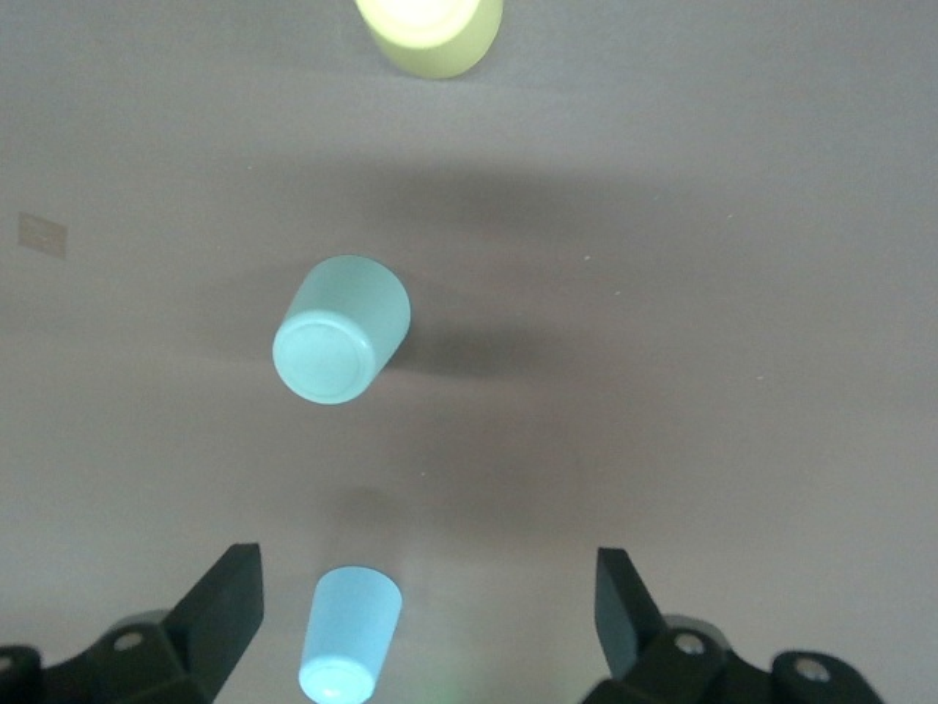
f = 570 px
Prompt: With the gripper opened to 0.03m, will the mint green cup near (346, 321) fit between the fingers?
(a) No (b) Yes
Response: (a) No

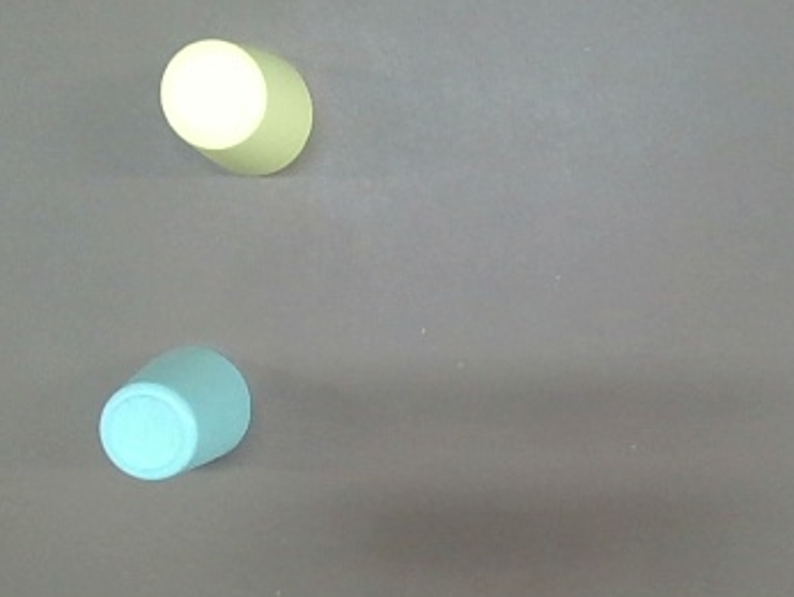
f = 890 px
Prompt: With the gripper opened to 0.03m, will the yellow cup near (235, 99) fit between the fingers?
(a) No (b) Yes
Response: (a) No

